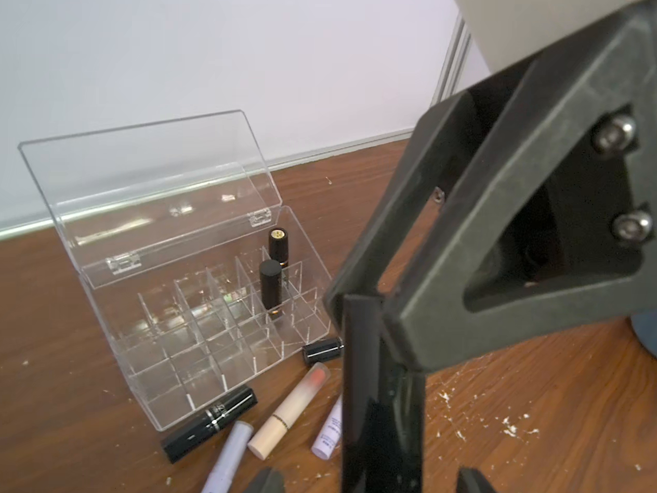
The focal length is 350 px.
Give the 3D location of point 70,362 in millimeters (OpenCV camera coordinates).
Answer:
(-234, 101, 342)

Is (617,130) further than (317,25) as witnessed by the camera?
No

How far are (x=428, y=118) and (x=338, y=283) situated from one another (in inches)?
2.50

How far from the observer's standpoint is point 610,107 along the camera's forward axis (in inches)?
2.56

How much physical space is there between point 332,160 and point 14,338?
1.509ft

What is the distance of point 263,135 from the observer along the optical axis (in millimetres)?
597

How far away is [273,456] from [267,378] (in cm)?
6.7

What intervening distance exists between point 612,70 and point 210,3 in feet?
1.606

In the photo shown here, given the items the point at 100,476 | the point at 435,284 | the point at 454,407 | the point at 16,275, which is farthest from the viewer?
the point at 16,275

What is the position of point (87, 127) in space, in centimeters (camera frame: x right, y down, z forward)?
(-28.0, -12.9, 46.0)

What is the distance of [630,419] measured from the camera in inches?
13.08

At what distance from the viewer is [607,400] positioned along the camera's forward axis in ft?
1.136

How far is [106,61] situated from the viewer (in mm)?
433

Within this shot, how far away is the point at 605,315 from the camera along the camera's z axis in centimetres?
7.1

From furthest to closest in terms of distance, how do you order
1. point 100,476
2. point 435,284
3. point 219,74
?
point 219,74 → point 100,476 → point 435,284

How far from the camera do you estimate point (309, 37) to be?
1.773 feet

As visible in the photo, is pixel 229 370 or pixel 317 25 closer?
pixel 229 370

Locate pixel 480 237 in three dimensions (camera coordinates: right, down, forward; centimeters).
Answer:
(2.9, -0.1, 6.4)

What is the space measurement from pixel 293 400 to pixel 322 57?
47.5 centimetres

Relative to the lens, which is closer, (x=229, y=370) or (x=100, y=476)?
(x=100, y=476)

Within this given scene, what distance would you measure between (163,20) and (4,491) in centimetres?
44.0

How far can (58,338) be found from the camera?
0.358 metres

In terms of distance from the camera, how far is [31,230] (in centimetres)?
45.6
